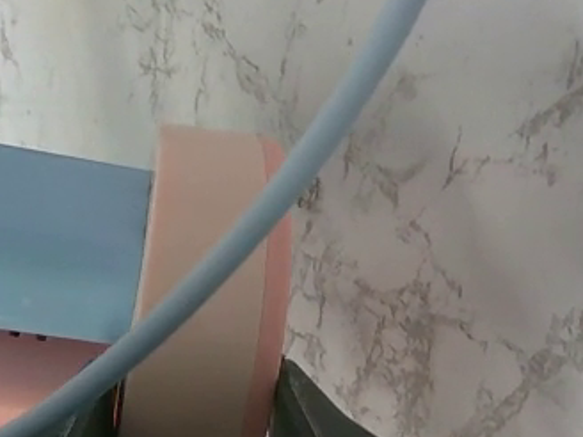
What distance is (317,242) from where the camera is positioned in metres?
0.236

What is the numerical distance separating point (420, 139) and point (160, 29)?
0.491 ft

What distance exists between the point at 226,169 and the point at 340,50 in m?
0.101

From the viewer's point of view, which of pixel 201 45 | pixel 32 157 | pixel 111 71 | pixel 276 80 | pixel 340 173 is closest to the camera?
pixel 32 157

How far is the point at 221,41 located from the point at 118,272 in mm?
160

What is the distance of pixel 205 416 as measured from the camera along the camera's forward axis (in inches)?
4.91

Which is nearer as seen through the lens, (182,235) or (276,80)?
(182,235)

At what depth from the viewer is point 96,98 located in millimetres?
354

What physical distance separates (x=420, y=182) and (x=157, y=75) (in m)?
0.151

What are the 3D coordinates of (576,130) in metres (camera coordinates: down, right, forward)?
(-0.020, 0.066, 0.173)

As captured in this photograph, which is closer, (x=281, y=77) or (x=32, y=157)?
(x=32, y=157)

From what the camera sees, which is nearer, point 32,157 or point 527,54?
point 32,157

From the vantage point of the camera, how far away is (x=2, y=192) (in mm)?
141

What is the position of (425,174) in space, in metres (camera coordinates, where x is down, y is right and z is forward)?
(-0.012, 0.037, 0.204)

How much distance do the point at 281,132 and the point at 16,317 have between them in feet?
0.436

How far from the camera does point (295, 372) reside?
130 millimetres

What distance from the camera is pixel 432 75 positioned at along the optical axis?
7.95 inches

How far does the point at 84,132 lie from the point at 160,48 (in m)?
0.084

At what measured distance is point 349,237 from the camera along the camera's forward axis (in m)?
0.226

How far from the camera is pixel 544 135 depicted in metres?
0.178

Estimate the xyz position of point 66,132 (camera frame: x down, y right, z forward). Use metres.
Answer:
(-0.049, -0.126, 0.383)

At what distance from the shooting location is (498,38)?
0.614ft

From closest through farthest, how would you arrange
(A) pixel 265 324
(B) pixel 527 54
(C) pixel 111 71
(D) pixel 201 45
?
(A) pixel 265 324 → (B) pixel 527 54 → (D) pixel 201 45 → (C) pixel 111 71
